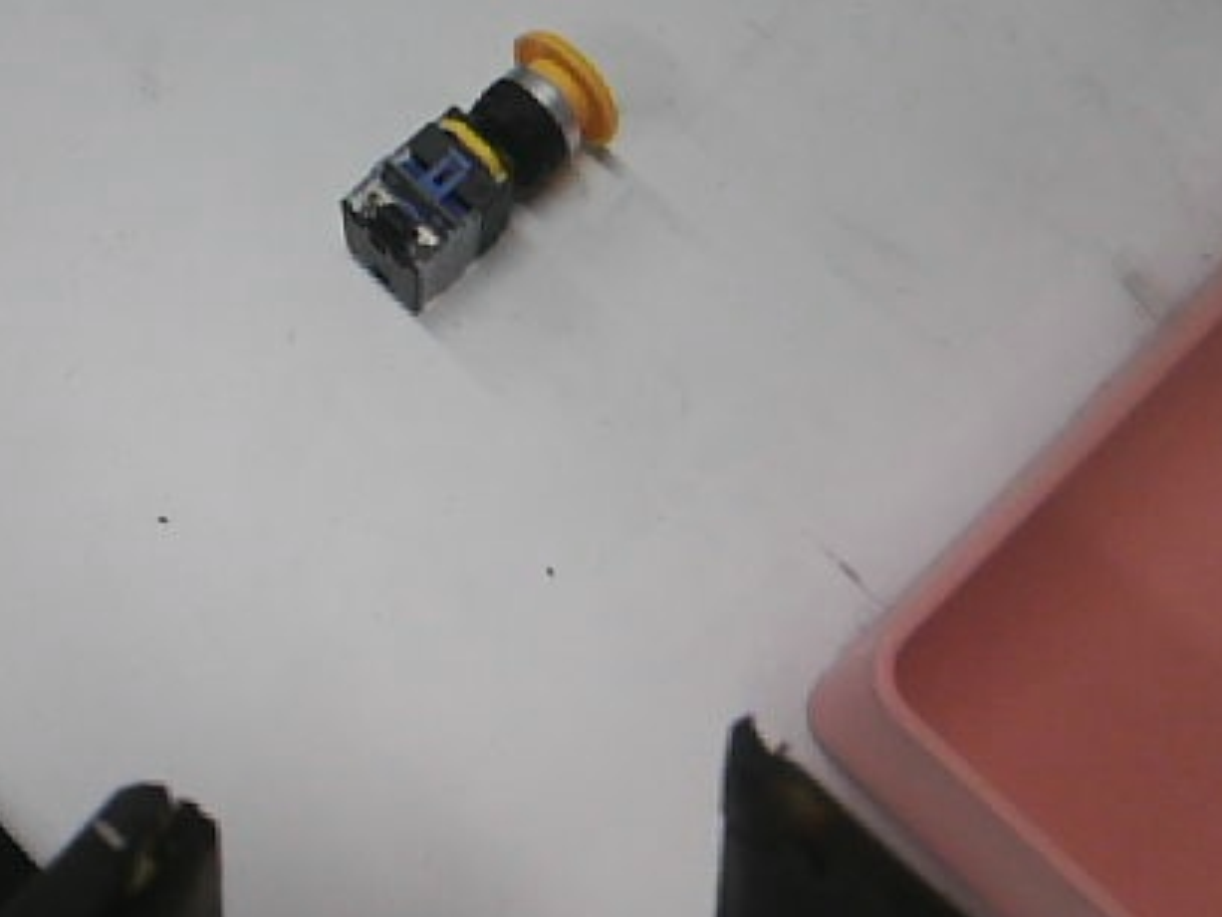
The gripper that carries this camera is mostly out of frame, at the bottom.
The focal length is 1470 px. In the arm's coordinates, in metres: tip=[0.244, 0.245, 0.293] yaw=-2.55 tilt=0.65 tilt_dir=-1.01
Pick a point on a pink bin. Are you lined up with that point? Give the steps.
Pink bin: at (1121, 709)
Where the gripper would land if lowered vertically: (439, 908)
Offset right in the picture ≈ 0.177 m
Offset up in the picture ≈ 0.048 m
Picture right, in the arm's axes = (cos(yaw), sin(yaw)) = (cos(-2.55), sin(-2.55)) = (-0.830, -0.558)
Picture up, in the arm's axes = (-sin(yaw), cos(yaw)) = (0.558, -0.830)
Move = offset right × picture right + offset up × picture up = 0.177 × (-0.830, -0.558) + 0.048 × (0.558, -0.830) = (-0.120, -0.139) m
New position = tip + move = (0.244, 0.245) + (-0.120, -0.139) = (0.124, 0.106) m
Length of the move = √((-0.120)² + (-0.139)²) = 0.184 m
Lined up (within 0.02 m)? 0.184 ≥ 0.02, so no
